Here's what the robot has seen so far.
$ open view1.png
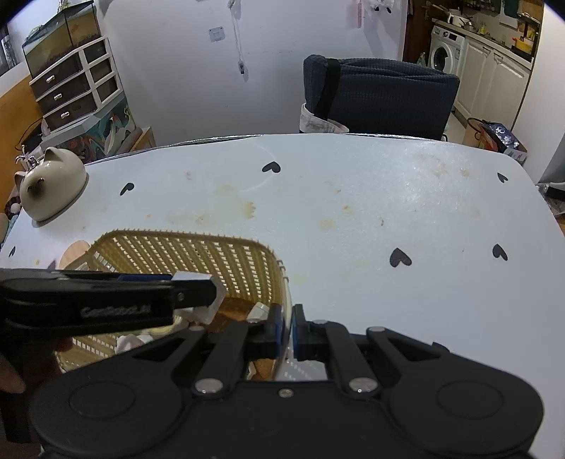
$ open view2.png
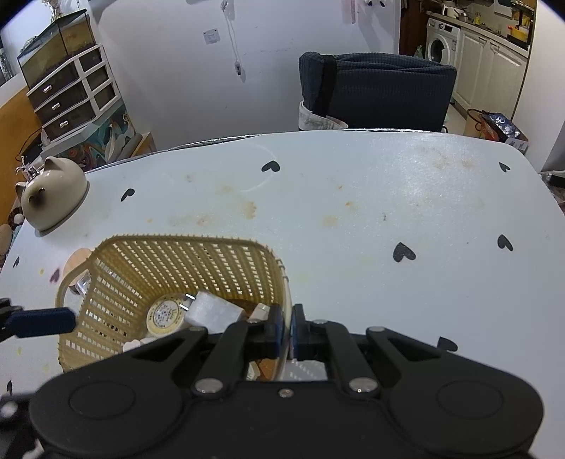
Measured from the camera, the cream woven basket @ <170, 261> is 213 millimetres away.
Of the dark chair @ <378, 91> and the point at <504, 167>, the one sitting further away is the dark chair @ <378, 91>.
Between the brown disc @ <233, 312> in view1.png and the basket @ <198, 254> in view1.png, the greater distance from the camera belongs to the brown disc.
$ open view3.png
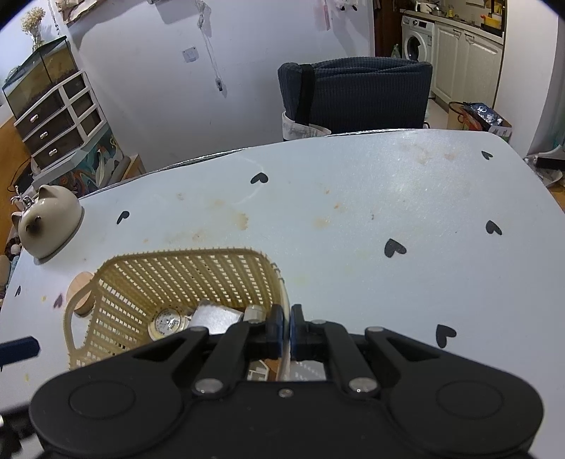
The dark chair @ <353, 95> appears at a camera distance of 513 millimetres.
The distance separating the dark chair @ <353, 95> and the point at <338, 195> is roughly 327 millimetres.
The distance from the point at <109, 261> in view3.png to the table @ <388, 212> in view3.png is 325 millimetres.
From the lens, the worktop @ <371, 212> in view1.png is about 322 millimetres away.
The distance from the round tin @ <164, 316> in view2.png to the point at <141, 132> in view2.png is 1129 millimetres.
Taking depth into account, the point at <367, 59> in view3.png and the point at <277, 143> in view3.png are 314 millimetres apart.
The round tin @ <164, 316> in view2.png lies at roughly 236 millimetres from the camera.
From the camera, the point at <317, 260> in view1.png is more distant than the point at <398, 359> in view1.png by 222 millimetres.
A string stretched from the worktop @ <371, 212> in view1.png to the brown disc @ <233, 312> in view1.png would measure 206 millimetres.
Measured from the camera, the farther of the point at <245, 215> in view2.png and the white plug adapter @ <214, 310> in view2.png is the point at <245, 215> in view2.png.
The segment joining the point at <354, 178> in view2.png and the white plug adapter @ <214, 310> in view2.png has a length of 252 millimetres.
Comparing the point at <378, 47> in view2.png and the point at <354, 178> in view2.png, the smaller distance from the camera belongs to the point at <354, 178> in view2.png.
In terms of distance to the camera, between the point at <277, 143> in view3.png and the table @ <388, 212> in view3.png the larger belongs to the point at <277, 143> in view3.png.
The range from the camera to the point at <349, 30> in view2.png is 675 millimetres.
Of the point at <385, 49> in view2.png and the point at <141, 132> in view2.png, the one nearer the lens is the point at <385, 49> in view2.png.
